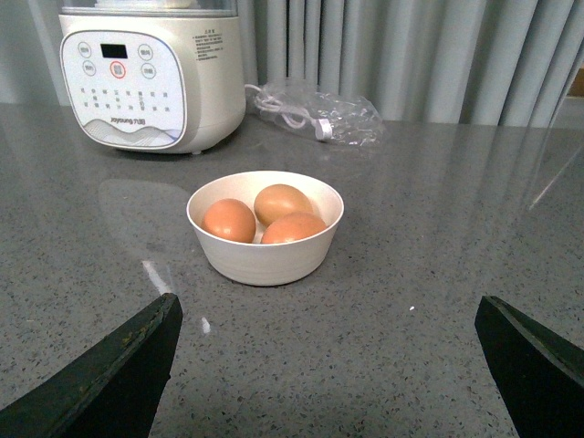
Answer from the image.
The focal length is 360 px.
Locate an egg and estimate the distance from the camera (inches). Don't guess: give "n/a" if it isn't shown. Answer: (229, 220), 11 inches
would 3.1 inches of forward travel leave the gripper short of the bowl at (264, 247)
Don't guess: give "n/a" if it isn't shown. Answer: Yes.
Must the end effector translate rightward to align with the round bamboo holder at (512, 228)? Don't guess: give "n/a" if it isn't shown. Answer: n/a
